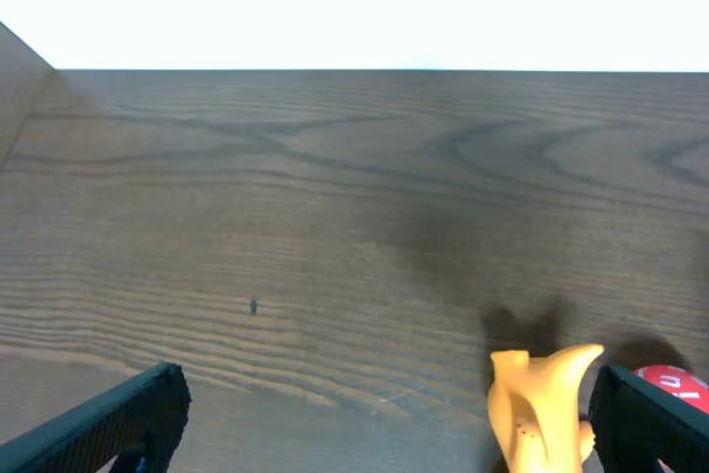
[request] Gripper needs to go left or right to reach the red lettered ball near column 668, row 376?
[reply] right
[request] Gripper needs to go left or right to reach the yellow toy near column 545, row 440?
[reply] right
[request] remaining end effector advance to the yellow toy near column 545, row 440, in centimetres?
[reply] 10.6 centimetres
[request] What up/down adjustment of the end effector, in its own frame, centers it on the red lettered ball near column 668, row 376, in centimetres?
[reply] down by 12.8 centimetres
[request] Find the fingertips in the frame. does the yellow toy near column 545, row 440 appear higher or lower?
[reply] lower
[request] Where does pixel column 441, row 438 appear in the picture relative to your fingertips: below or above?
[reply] below
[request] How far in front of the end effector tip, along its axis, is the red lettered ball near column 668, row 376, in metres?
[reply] 0.135 metres
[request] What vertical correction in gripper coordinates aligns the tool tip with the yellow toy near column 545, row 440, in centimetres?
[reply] down by 15.2 centimetres
